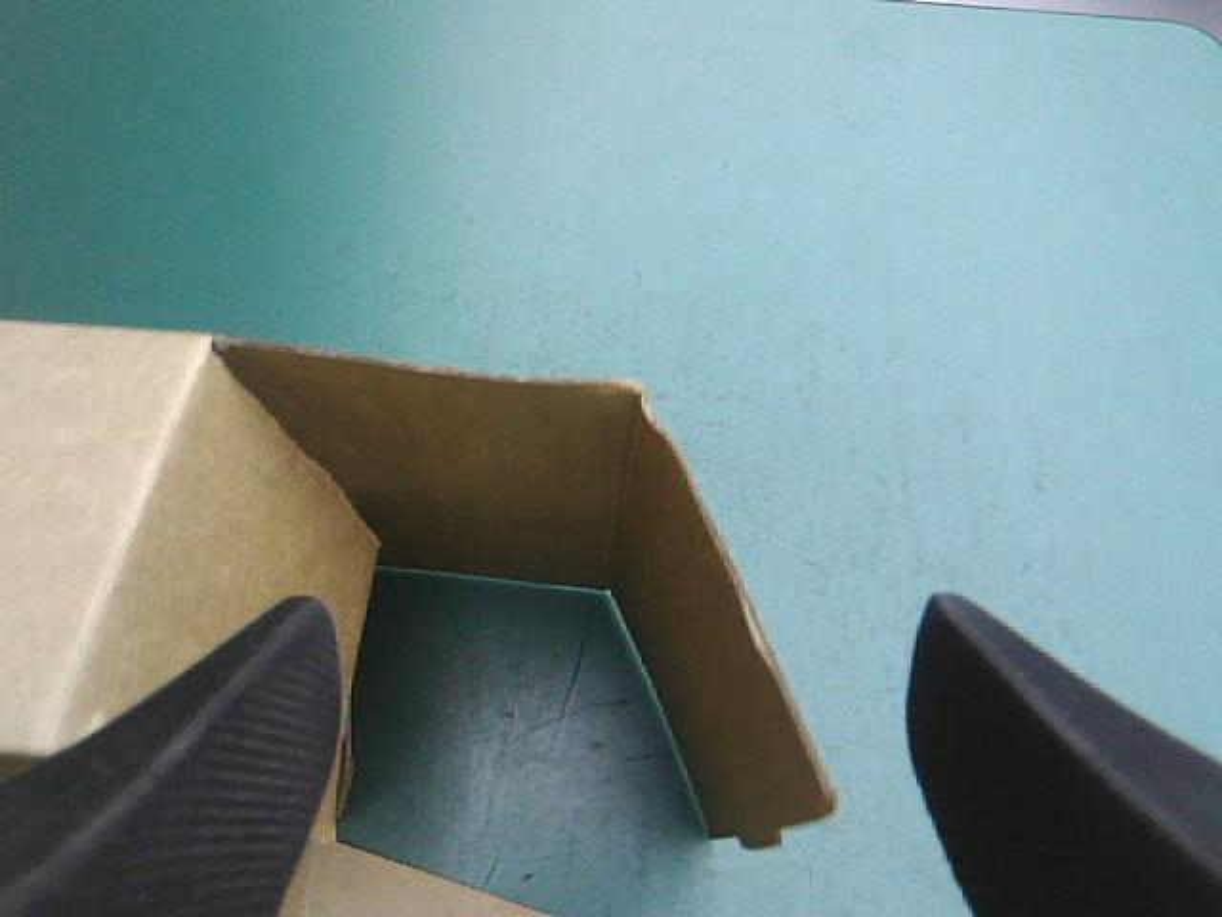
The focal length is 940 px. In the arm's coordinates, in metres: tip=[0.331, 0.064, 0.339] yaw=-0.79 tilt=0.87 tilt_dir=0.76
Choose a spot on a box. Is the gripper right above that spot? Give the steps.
Box: at (537, 469)
Where the gripper would land: (579, 843)
Offset right in the picture ≈ -0.018 m
Offset up in the picture ≈ 0.095 m
Picture right, in the arm's axes = (cos(yaw), sin(yaw)) = (cos(-0.79), sin(-0.79)) = (0.704, -0.710)
Picture up, in the arm's axes = (-sin(yaw), cos(yaw)) = (0.710, 0.704)
Move = offset right × picture right + offset up × picture up = -0.018 × (0.704, -0.710) + 0.095 × (0.710, 0.704) = (0.055, 0.080) m
Goal = tip + move = (0.331, 0.064) + (0.055, 0.080) = (0.386, 0.144) m
Distance to move = √(0.055² + 0.080²) = 0.097 m
Lined up (within 0.02 m)? 0.097 ≥ 0.02, so no
